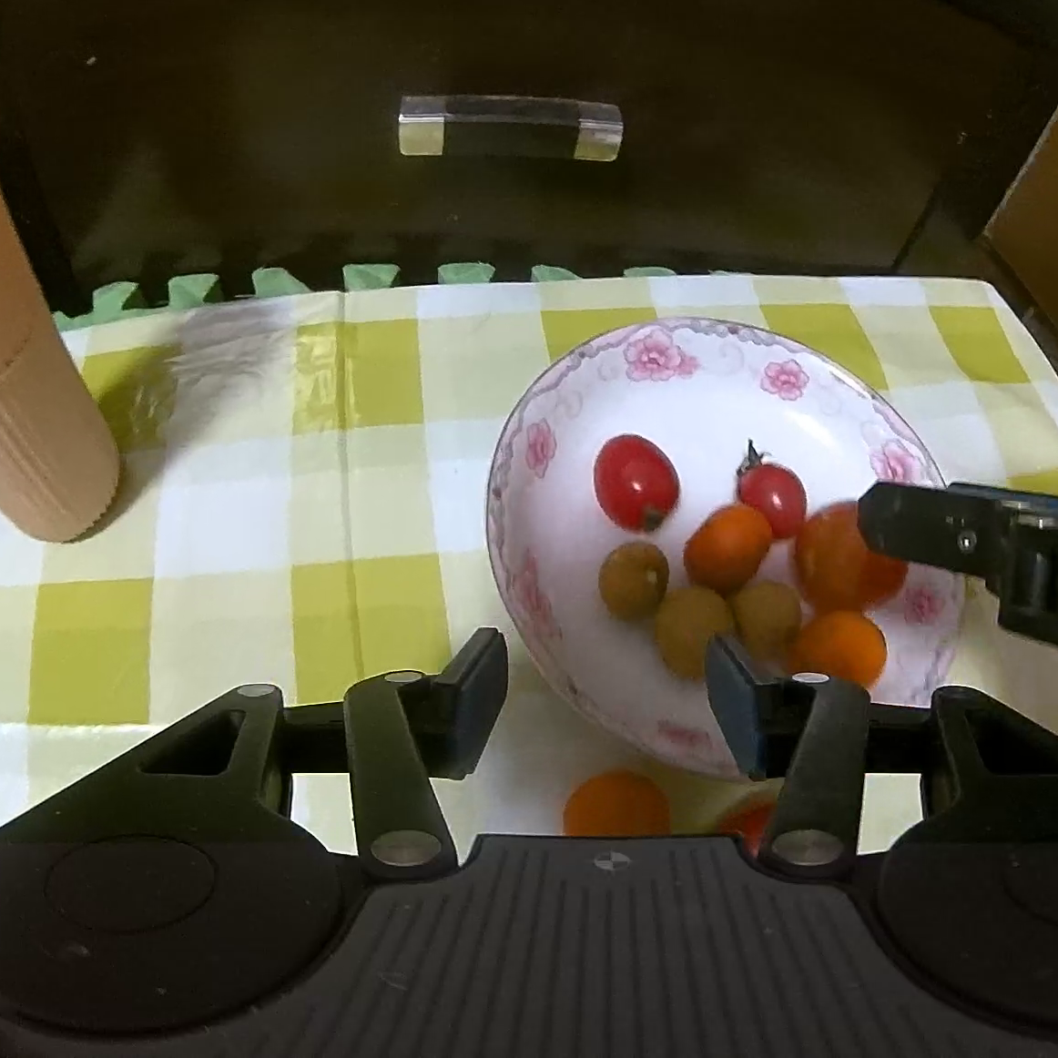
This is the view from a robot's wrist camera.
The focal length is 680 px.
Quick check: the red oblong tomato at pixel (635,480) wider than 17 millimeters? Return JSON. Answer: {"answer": true}
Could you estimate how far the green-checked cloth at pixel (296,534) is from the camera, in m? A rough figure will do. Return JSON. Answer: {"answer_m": 0.23}
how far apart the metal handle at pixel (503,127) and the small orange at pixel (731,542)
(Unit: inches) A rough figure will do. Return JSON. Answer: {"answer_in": 7}
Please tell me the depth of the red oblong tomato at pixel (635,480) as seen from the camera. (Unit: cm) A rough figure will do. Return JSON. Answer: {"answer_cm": 23}
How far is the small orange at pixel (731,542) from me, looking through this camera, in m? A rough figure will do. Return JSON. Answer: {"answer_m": 0.23}
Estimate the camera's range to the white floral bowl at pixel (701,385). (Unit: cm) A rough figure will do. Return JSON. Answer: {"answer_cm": 28}
